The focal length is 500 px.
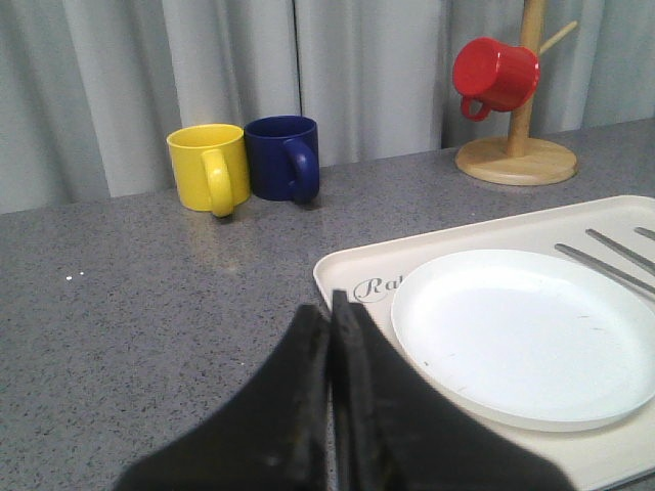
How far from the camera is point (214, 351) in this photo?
37.9cm

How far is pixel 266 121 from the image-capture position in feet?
2.10

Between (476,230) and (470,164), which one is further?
(470,164)

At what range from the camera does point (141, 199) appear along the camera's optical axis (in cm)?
62.9

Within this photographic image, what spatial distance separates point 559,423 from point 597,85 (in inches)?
25.05

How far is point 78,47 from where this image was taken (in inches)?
21.84

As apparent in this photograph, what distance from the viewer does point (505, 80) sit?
1.776ft

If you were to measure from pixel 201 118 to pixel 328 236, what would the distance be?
23.8 centimetres

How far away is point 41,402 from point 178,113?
389 millimetres

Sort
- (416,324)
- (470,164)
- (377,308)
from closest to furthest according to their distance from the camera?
1. (416,324)
2. (377,308)
3. (470,164)

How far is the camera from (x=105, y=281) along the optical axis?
471 millimetres

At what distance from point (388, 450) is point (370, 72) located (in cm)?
64.2

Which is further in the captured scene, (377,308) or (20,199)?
(20,199)

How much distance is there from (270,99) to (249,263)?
0.814 ft

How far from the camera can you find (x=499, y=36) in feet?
2.24

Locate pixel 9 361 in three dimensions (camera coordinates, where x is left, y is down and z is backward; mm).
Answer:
(241, 105, -383)

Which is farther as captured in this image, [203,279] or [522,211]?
[522,211]

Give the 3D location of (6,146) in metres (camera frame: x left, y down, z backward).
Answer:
(0.378, -0.089, -0.595)

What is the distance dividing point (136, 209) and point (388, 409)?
0.59 m

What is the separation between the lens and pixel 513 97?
0.56m

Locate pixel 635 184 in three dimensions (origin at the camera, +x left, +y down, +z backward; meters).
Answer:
(-0.356, -0.044, -0.587)

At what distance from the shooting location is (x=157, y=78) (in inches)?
24.40

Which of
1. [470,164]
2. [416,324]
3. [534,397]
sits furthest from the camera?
[470,164]
